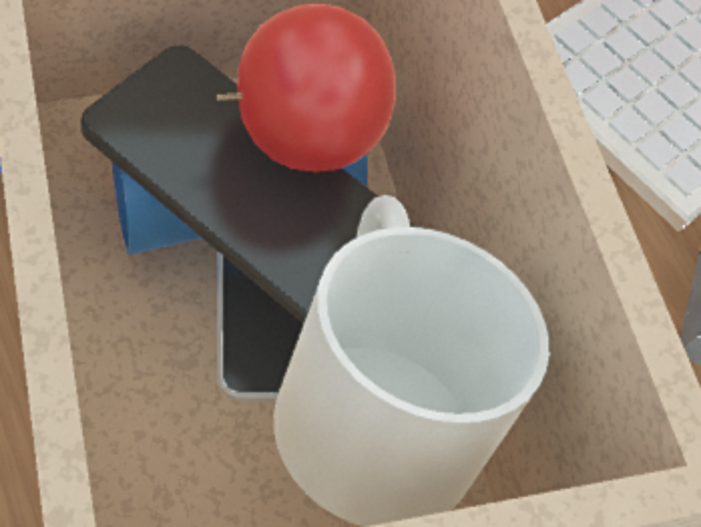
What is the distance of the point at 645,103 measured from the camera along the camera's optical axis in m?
0.604

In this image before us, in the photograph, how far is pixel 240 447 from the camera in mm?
493

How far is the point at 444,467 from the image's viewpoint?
0.382 metres

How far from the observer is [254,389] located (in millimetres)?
498

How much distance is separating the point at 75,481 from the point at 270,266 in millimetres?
167

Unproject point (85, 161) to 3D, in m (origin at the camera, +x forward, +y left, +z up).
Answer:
(0.544, 0.133, 0.051)

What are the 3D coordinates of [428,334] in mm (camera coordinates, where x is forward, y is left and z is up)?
(447, -30, -28)

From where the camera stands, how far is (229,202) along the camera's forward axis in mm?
467

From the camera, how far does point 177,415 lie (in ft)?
1.623

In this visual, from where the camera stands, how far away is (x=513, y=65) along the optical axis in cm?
41.1

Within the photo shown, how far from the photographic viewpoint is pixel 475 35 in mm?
440

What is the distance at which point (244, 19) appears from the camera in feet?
1.765

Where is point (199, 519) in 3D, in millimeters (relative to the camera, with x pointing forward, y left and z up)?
(476, 65, -109)
